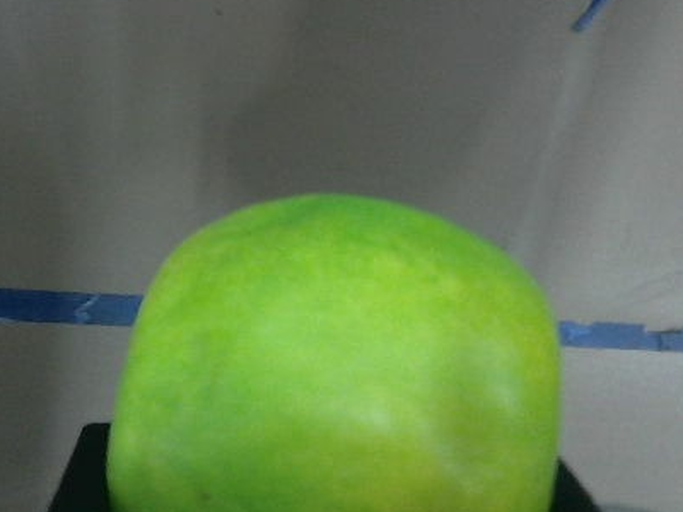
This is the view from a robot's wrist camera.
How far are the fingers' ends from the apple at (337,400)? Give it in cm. ~2 centimetres
